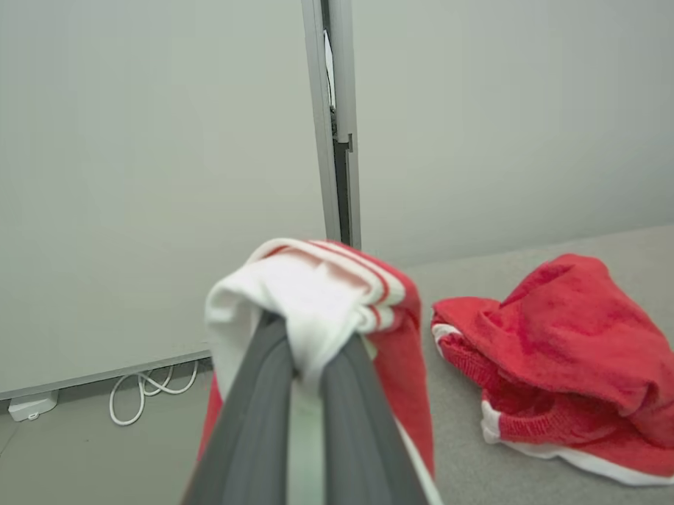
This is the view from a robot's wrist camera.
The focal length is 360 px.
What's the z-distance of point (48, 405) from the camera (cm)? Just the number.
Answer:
77.0
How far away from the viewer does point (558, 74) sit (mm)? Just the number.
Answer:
701
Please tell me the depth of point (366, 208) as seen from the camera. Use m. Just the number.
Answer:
0.747
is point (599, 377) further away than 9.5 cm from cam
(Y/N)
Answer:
Y
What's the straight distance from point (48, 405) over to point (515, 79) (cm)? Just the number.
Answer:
120.9
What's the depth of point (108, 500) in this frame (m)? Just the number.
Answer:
0.589
